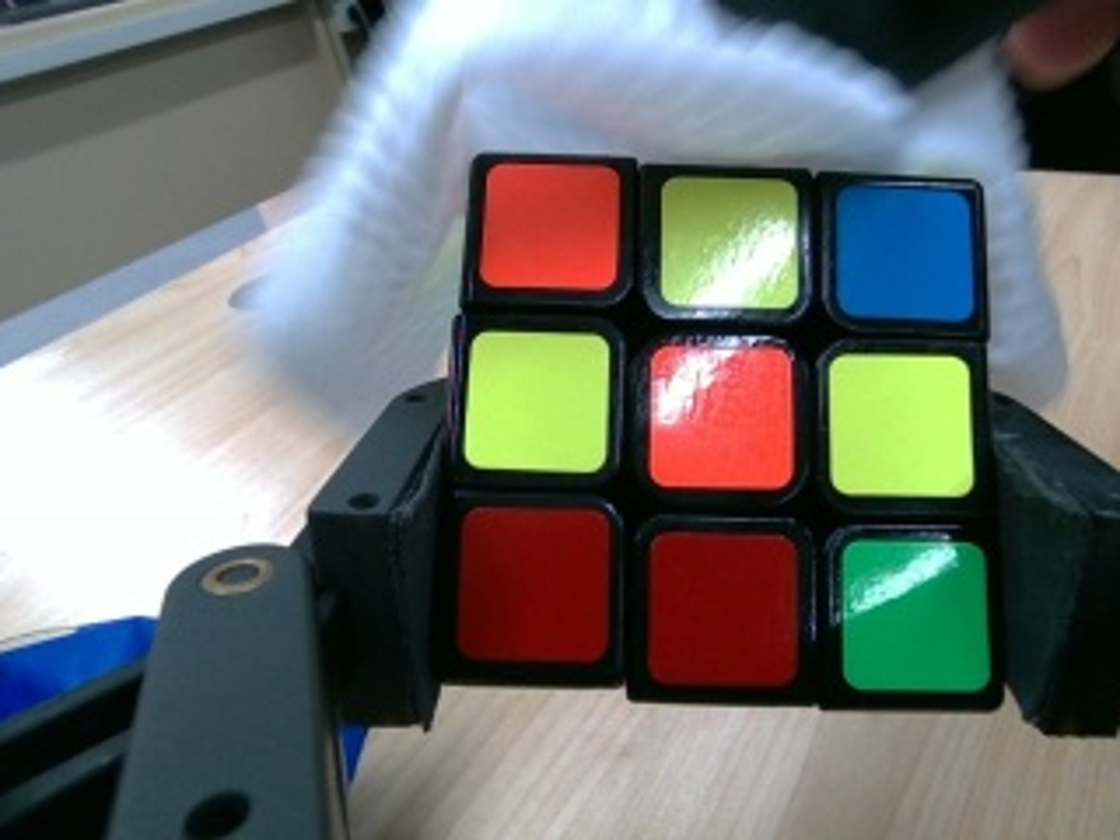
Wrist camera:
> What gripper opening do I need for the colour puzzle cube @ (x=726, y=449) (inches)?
Approx. 2.3 in.
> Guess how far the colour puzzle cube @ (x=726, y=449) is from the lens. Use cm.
Approx. 8.0 cm.
